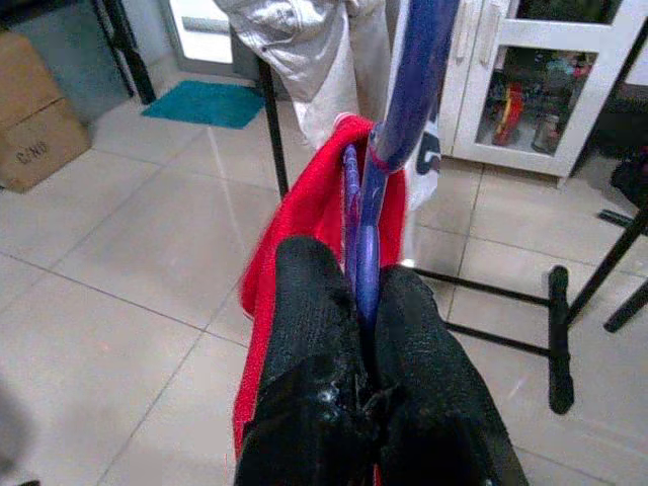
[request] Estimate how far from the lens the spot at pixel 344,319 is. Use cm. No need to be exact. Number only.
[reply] 7
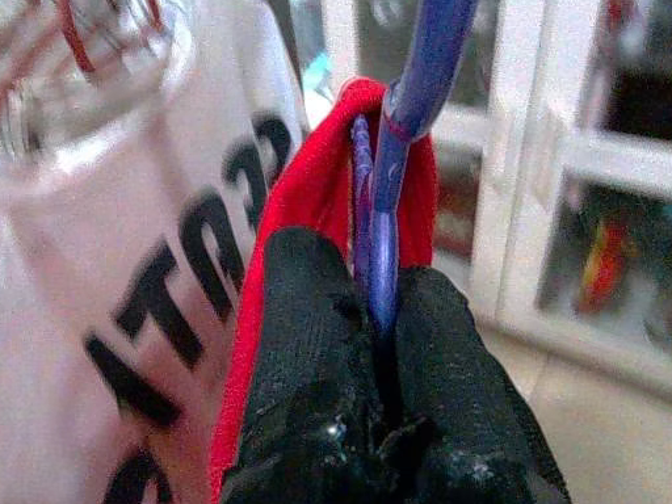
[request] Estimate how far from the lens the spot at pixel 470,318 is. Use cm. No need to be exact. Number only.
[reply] 8
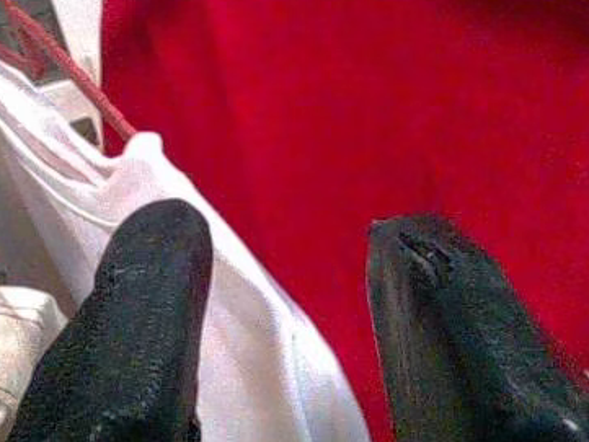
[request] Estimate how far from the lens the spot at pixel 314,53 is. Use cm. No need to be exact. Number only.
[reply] 35
